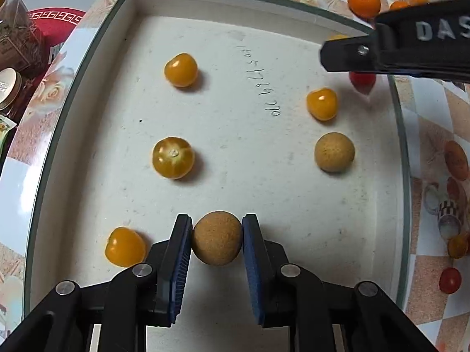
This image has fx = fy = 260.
The estimated width of the yellow cherry tomato at (172, 154) is 2.3 cm.
The range from the camera to the white tray is 14.7 cm.
Looking at the yellow cherry tomato at (172, 154) and the tan ball at (218, 231), the camera sits closer to the tan ball.
